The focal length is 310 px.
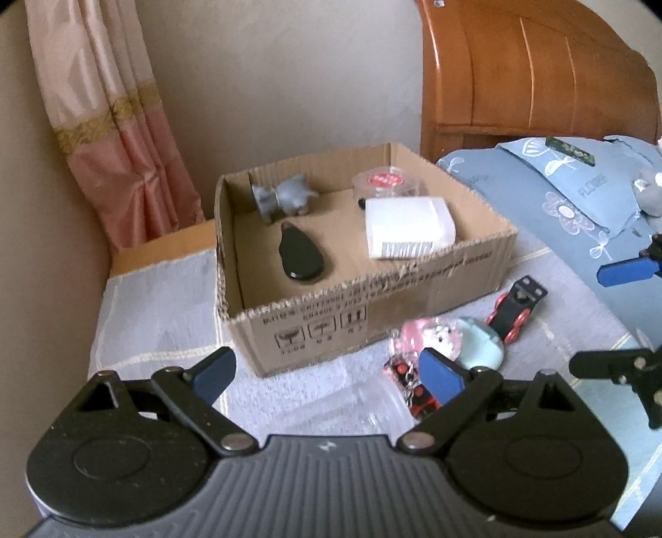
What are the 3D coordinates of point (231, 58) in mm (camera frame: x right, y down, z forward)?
(-255, -593, 652)

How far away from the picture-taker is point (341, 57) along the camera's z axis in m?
0.72

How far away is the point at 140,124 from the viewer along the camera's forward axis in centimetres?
49.0

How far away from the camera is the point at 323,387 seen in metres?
0.23

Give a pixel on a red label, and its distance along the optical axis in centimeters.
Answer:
(384,184), 34.7 centimeters

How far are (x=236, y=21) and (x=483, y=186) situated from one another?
76.4cm

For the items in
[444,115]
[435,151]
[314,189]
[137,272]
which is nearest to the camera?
[137,272]

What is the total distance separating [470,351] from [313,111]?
0.82m

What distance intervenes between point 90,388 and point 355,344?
20.7 cm

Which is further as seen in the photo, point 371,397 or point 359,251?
point 359,251

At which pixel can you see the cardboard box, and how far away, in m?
(372,298), 0.219 m

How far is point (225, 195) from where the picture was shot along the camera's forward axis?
35.7cm

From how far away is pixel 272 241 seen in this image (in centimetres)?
35.2

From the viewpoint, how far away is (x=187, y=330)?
28.1 cm

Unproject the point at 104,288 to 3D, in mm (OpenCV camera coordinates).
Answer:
(-508, 23, 579)

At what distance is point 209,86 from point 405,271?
803 mm

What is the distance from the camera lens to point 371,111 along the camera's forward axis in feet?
2.79

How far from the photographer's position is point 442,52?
1.954 feet

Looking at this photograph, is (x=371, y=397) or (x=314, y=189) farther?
(x=314, y=189)

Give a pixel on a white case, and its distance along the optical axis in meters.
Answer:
(408, 228), 0.282 meters
